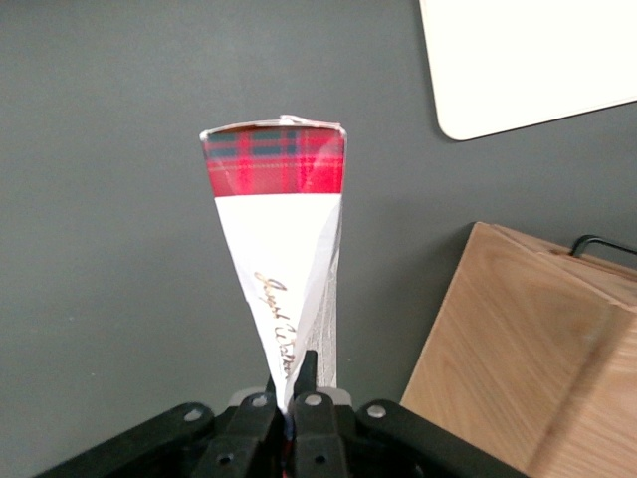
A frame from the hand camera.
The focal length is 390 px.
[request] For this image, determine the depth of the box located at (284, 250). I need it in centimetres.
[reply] Around 12.1 cm.
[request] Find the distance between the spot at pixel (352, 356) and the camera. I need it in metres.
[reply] Around 0.648 m.
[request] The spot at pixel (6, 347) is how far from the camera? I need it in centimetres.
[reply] Around 69.3 cm.
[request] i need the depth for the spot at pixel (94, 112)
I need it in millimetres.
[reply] Around 569 mm.
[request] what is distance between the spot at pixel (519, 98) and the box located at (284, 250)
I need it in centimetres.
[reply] Around 52.4 cm.
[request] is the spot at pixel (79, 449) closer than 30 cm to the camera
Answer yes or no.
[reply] No.
